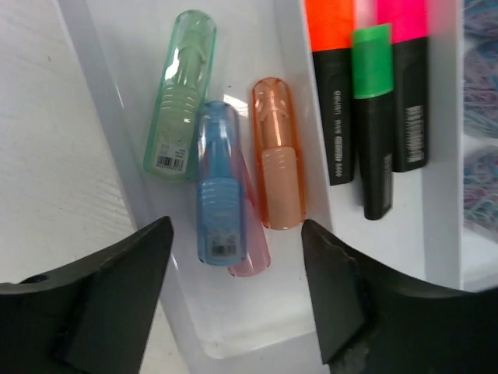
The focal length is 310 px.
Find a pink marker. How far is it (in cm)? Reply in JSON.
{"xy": [407, 15], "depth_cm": 15.5}
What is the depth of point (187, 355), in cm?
21.0
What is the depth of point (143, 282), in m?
0.111
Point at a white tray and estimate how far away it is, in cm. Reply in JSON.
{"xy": [243, 325], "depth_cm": 20.8}
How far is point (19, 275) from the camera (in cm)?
17.6
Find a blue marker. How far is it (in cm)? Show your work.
Pixel: (220, 169)
Edges: (218, 102), (222, 265)
Size in pixels = √((222 − 218)² + (265 − 102)²) = 163 px
Physical size ≈ 8.4 cm
Depth = focal length × physical size ÷ size in pixels = 310 × 8.4 ÷ 163 = 16.0 cm
